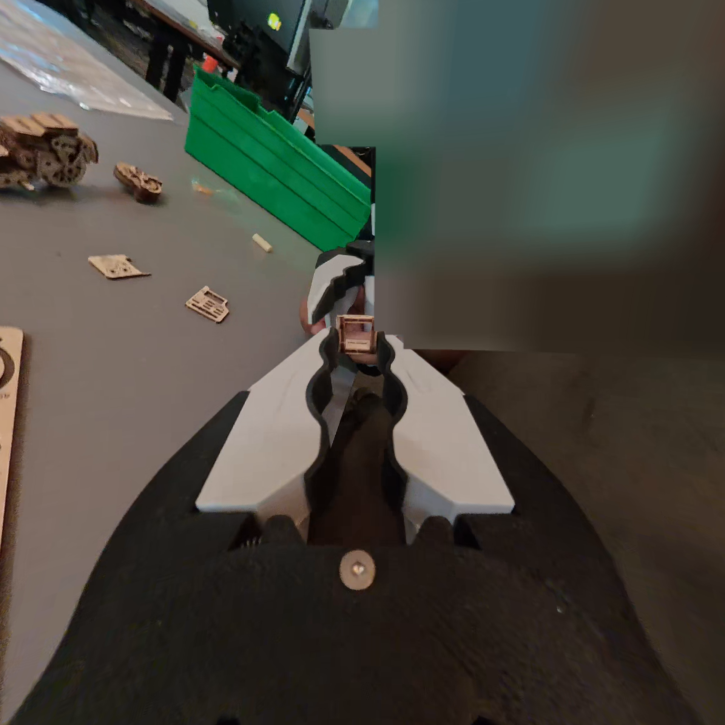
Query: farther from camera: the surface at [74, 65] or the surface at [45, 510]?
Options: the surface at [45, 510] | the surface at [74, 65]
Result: the surface at [74, 65]
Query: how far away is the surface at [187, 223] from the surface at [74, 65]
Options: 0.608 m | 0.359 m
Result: 0.359 m
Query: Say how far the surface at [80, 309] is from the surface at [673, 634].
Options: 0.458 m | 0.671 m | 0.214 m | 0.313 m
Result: 0.313 m
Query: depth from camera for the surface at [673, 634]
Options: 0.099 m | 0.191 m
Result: 0.099 m
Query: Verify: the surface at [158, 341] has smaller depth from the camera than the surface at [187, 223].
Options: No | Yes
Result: Yes
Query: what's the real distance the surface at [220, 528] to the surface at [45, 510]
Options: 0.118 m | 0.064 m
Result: 0.118 m
